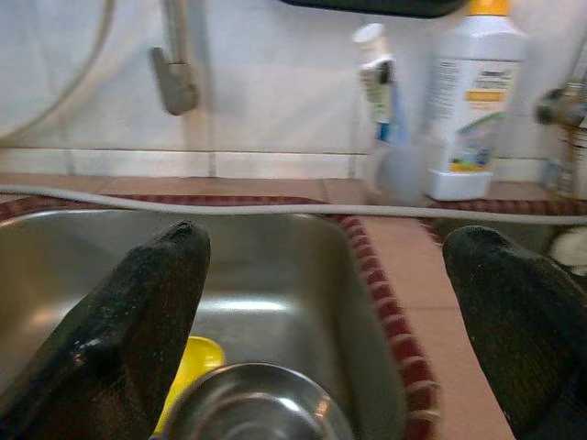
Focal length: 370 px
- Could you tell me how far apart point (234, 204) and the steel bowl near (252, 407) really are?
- Roughly 0.214 m.
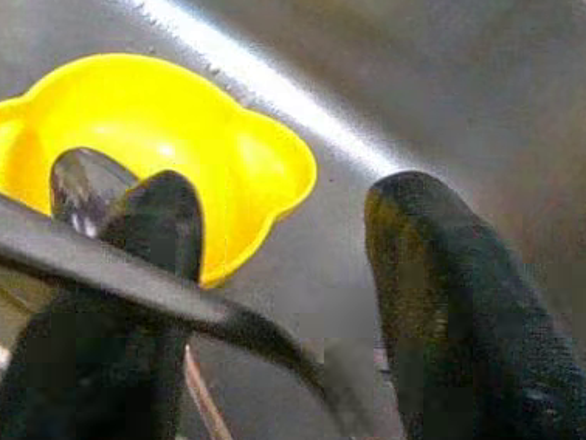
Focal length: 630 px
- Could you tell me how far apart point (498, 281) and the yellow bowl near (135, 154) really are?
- Roughly 0.195 m.
